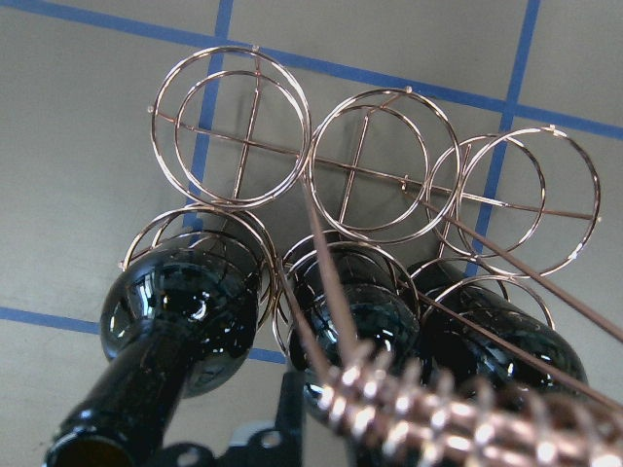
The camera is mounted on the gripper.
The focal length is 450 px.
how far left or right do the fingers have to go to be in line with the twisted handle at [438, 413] 1 inch to the right
